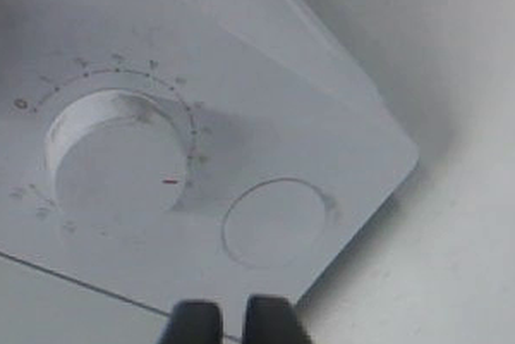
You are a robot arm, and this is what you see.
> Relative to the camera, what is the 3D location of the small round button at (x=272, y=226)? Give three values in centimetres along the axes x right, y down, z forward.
(1.4, 2.7, 27.1)
